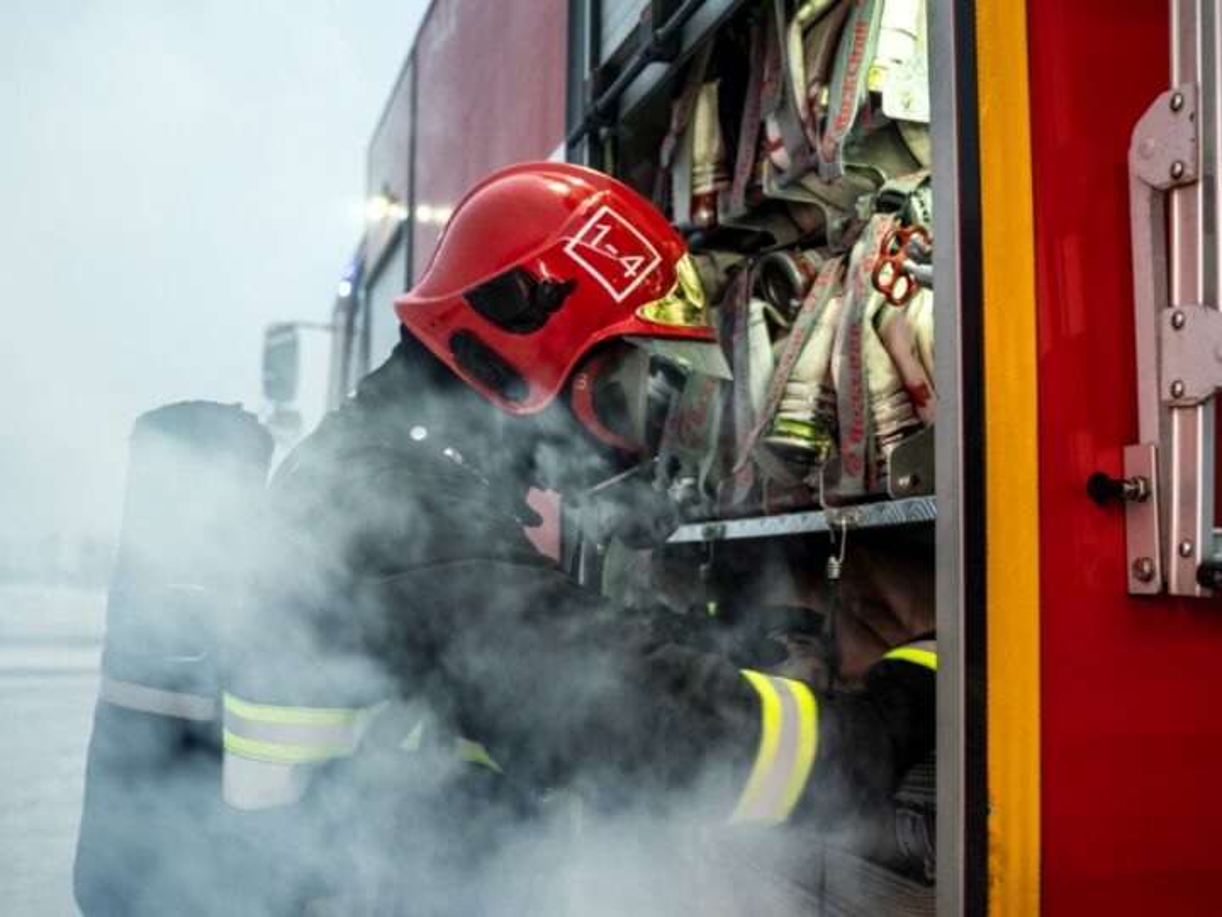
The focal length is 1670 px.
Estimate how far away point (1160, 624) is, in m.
1.235
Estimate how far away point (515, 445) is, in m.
1.710
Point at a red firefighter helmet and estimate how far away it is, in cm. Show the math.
Location: (555, 282)
Edges: (396, 303), (698, 275)
Size in pixels = √((698 − 396)² + (303 − 275)²) = 303 px
Real size ≈ 31.3 cm
Depth = focal length × real size ÷ size in pixels = 1670 × 31.3 ÷ 303 = 172.5 cm
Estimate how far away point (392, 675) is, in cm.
145.6
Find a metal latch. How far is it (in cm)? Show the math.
Location: (1170, 350)
Edges: (1170, 590), (1180, 85)
Size in pixels = √((1180 − 1170)² + (590 − 85)²) = 505 px
Real size ≈ 37.0 cm
Depth = focal length × real size ÷ size in pixels = 1670 × 37.0 ÷ 505 = 122.4 cm
